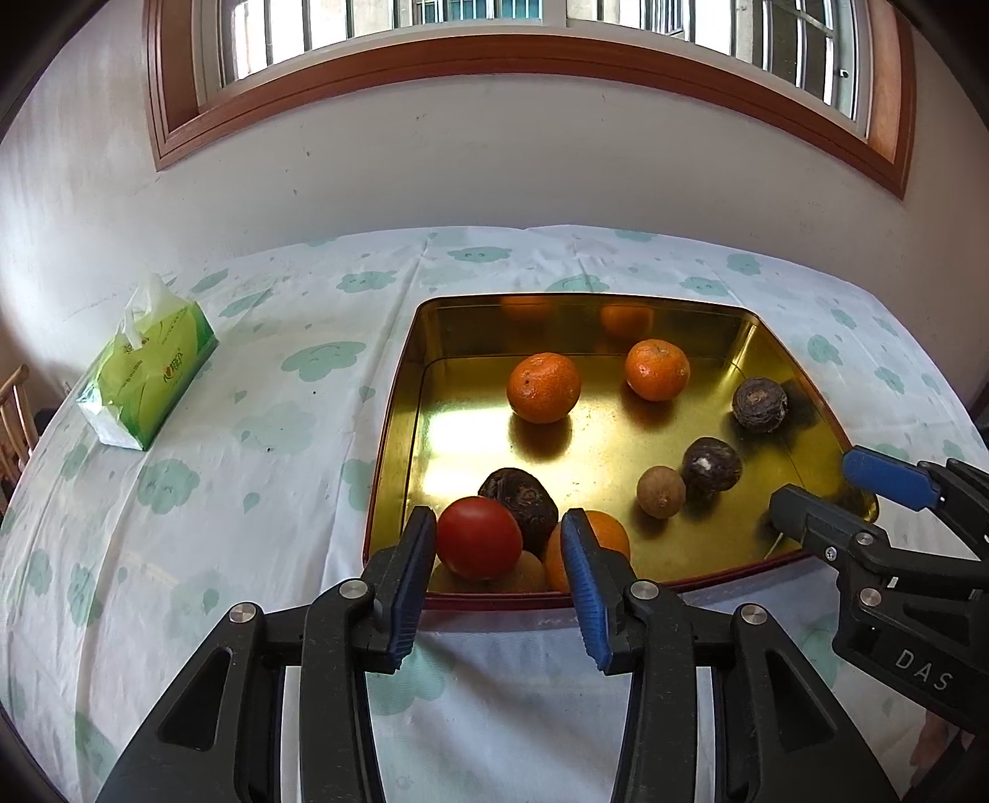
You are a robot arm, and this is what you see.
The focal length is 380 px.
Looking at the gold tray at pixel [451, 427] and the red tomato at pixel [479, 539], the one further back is the gold tray.
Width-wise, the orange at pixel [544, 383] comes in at 4.2 cm.
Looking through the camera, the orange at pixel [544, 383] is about 20.0 cm away.
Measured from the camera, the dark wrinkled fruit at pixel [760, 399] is 19.7 cm away.
